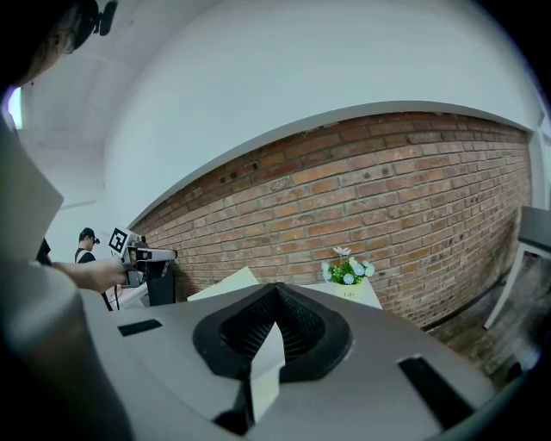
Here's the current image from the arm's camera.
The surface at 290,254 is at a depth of 0.618 meters.
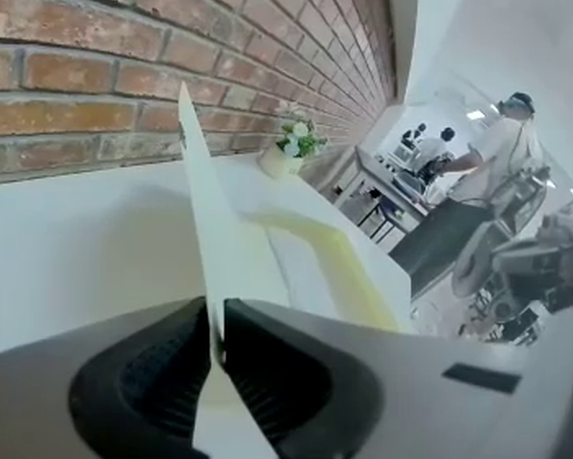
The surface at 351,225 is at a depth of 0.777 meters.
